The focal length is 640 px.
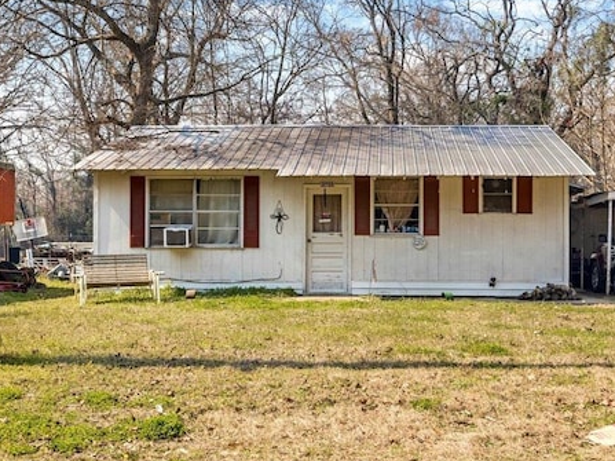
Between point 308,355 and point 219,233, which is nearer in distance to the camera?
point 308,355

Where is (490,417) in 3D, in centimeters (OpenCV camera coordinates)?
(129, 132, 443)

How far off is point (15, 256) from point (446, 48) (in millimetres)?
17146

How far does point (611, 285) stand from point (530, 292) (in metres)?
2.14

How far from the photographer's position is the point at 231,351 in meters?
6.62

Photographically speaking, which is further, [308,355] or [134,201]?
[134,201]

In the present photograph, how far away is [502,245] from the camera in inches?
454

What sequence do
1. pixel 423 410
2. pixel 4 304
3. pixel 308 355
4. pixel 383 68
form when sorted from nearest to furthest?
1. pixel 423 410
2. pixel 308 355
3. pixel 4 304
4. pixel 383 68

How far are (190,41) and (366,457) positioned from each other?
18873 mm

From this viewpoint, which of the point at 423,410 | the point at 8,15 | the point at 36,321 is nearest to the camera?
the point at 423,410

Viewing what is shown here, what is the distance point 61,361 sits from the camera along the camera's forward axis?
616 centimetres

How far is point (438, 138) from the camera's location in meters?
13.2

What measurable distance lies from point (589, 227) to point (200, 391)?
11.2 meters

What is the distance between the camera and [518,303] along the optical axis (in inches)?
408

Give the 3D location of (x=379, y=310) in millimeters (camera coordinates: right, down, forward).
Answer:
(1062, 1183, 9418)

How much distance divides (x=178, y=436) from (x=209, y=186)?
27.7 ft

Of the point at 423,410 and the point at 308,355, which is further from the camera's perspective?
the point at 308,355

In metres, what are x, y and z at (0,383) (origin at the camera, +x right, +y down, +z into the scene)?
(-2.52, 1.26, 5.36)

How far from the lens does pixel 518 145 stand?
1243 centimetres

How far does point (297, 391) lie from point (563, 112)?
20.9 m

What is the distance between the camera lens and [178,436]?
4196 mm

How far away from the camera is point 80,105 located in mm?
21752

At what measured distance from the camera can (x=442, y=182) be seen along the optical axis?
11.7m
